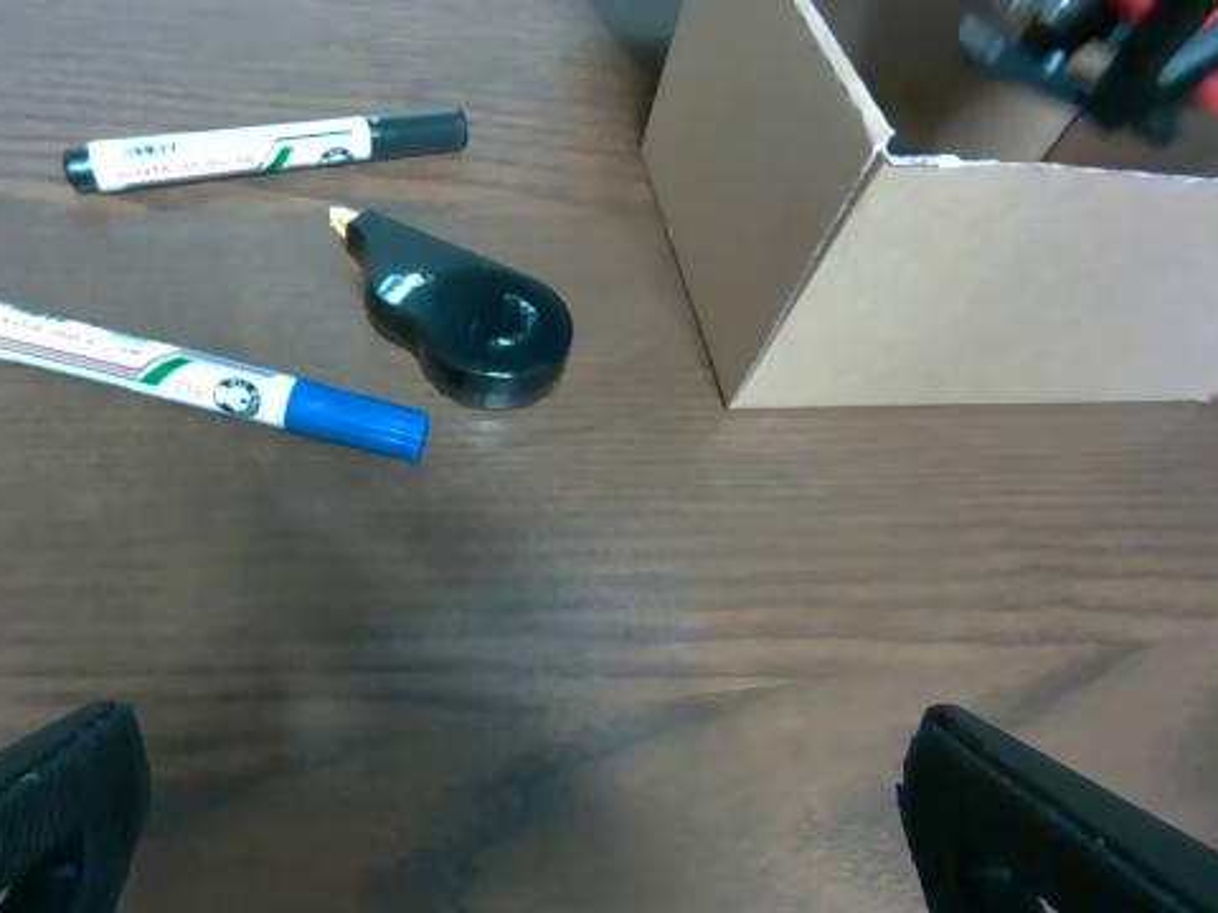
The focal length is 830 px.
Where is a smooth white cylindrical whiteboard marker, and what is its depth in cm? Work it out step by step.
Location: (115, 166)
Endpoints: (64, 170), (466, 133)
Apparent size = sqrt((466 - 64)^2 + (170 - 133)^2) = 404 px
True size: about 13.9 cm
Distance from the camera = focal length * true size / apparent size = 830 * 13.9 / 404 = 28.6 cm
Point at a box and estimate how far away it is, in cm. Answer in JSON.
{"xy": [973, 275], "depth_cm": 22.1}
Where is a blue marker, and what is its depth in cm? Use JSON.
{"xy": [244, 391], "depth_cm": 22.6}
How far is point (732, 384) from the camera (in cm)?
26.3
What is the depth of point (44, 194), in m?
0.275
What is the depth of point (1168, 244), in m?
0.216
